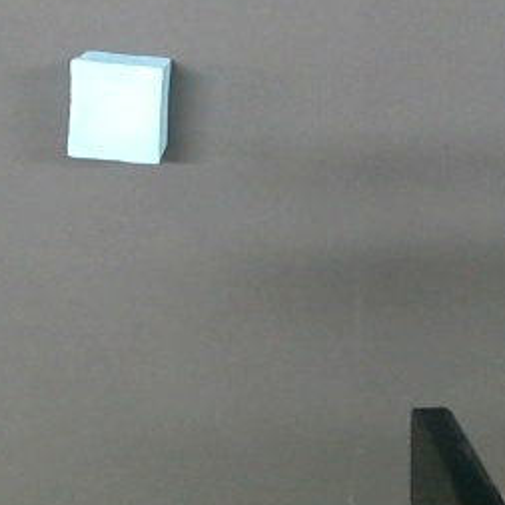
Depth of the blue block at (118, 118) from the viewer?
19.1 in
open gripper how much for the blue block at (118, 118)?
2.4 in
